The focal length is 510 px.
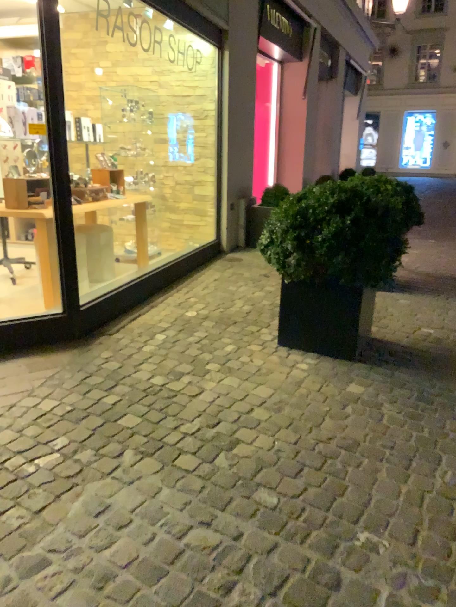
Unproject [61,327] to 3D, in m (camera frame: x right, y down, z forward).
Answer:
(-1.02, 0.19, 3.14)

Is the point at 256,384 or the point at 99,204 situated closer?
the point at 256,384

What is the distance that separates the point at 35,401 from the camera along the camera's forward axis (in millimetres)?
2455

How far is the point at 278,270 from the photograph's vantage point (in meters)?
3.04

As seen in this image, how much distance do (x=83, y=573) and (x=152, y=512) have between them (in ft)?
1.02

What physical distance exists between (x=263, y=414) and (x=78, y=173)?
3.30 meters

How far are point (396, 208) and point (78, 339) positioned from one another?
209cm

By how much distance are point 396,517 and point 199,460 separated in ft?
2.49

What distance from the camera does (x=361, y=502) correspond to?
6.02ft

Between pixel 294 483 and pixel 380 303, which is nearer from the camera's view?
pixel 294 483

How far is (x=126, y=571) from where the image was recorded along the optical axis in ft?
4.90

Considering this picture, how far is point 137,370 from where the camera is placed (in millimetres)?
2812

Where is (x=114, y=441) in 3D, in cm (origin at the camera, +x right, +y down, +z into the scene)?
(-48, 61, 213)

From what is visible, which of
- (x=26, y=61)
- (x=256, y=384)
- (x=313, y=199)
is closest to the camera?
(x=256, y=384)

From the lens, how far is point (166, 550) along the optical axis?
1580 mm

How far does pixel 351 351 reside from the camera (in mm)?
2982

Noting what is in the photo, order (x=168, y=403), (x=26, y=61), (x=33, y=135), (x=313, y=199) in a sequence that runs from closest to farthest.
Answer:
(x=168, y=403)
(x=313, y=199)
(x=33, y=135)
(x=26, y=61)

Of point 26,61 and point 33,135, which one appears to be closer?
point 33,135

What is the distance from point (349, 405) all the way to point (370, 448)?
36 centimetres

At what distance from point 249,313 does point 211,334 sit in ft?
1.83

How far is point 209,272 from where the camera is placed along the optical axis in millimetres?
4953

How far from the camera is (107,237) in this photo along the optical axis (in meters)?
4.67

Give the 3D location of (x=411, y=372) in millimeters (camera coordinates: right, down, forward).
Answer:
(1048, 431, 2893)
